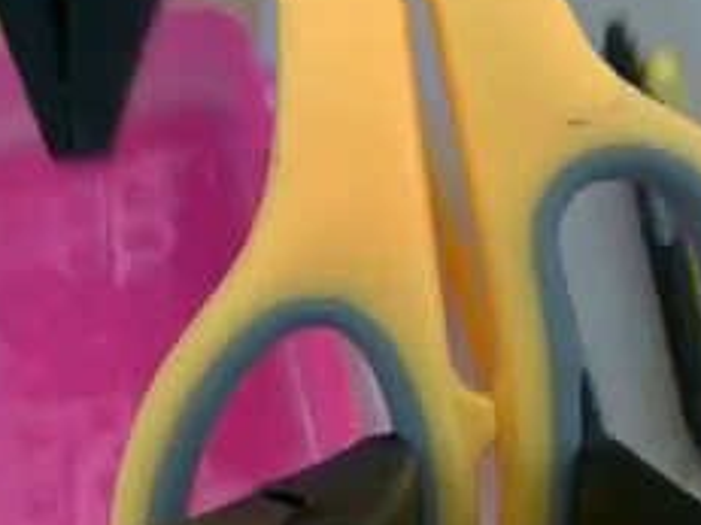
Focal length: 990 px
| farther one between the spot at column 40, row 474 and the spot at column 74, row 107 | The spot at column 40, row 474 |
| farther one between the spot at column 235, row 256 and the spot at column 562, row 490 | The spot at column 235, row 256 |
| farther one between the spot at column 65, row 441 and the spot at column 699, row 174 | The spot at column 65, row 441 |
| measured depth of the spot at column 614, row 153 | 101mm |
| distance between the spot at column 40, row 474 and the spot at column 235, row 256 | 76mm |
